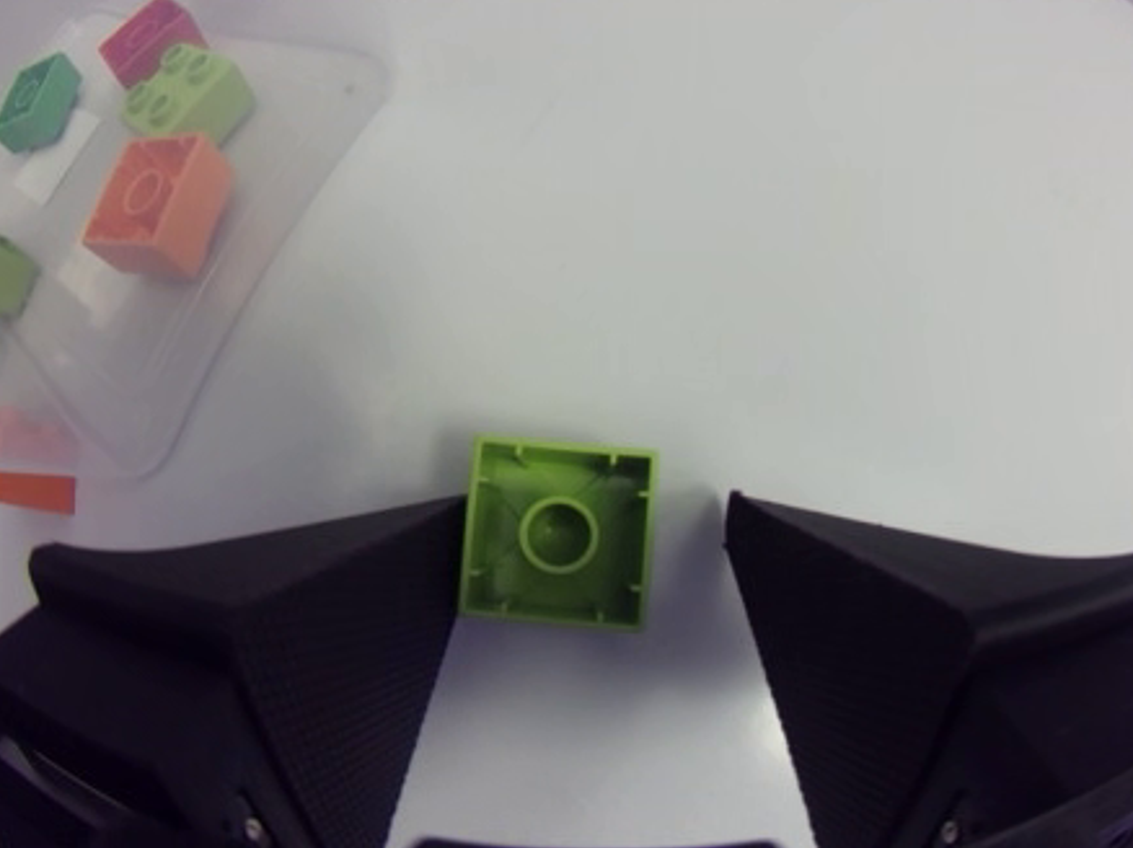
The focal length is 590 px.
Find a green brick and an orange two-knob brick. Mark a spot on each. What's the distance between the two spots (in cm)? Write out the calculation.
Green brick: pixel (557, 544), depth: about 10.2 cm
Orange two-knob brick: pixel (148, 233), depth: about 10.5 cm
Difference in the image plane: about 11.7 cm
Depth difference = 10.5 - 10.2 = 0.3 cm
Straight-line distance = sqrt(difference in the image plane^2 + depth difference^2) = sqrt(11.7^2 + 0.3^2) = 11.7 cm
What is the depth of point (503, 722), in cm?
10.3
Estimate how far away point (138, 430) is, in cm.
11.5
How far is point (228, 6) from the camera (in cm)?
16.2
